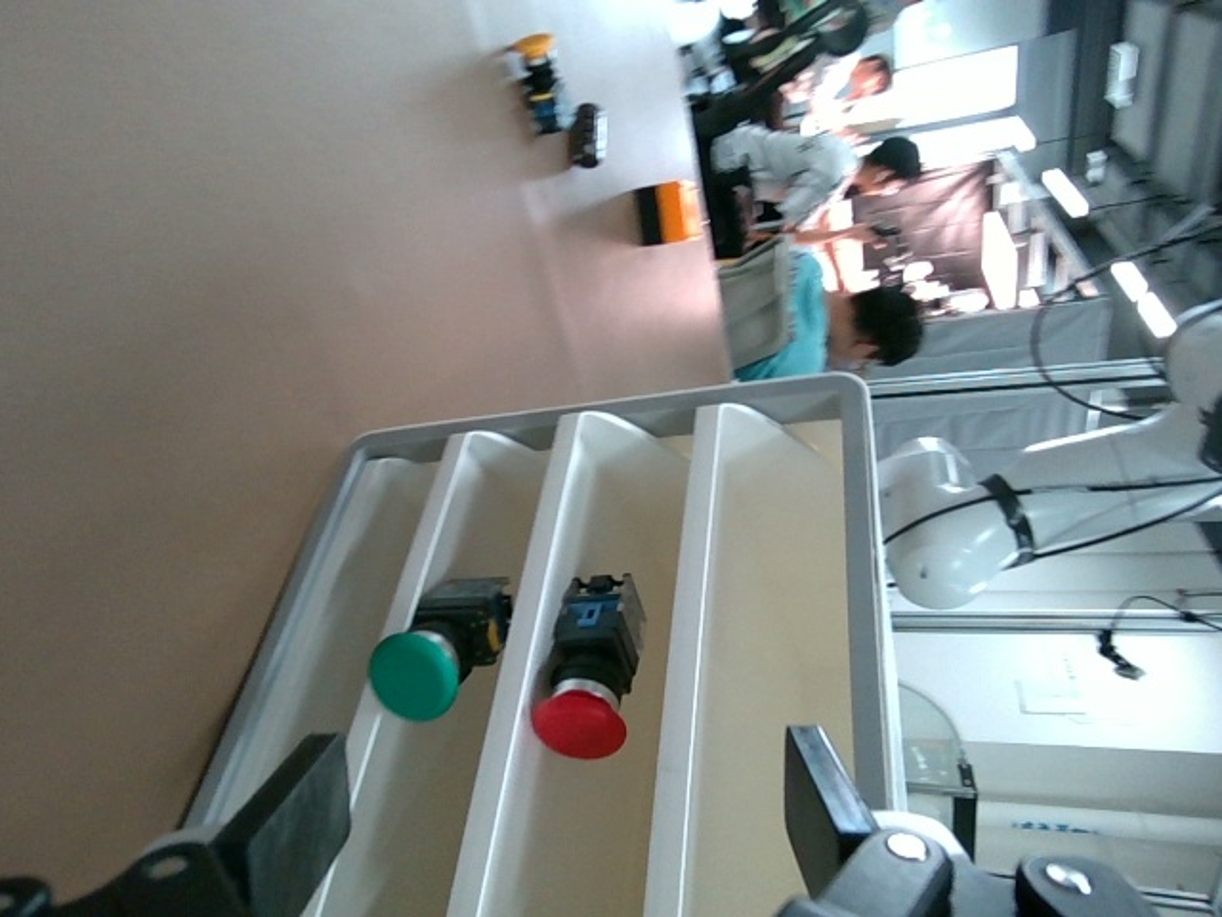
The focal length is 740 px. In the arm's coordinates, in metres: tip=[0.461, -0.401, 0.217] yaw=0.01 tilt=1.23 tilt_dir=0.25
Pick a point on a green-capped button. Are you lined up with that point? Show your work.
Green-capped button: pixel (440, 654)
Going straight down, the gripper lands: left of the picture
Gap right in the picture ≈ 0.099 m
Gap up in the picture ≈ 0.007 m
Picture right, in the arm's axes = (cos(yaw), sin(yaw)) = (cos(0.01), sin(0.01)) = (1.000, 0.010)
Picture up, in the arm's axes = (-sin(yaw), cos(yaw)) = (-0.010, 1.000)
Move = gap right · picture right + gap up · picture up = 0.099 · (1.000, 0.010) + 0.007 · (-0.010, 1.000) = (0.099, 0.008) m
New position = tip + move = (0.461, -0.401) + (0.099, 0.008) = (0.560, -0.393) m
Distance to move = √(0.099² + 0.008²) = 0.099 m
Lined up (within 0.02 m)? 0.099 ≥ 0.02, so no
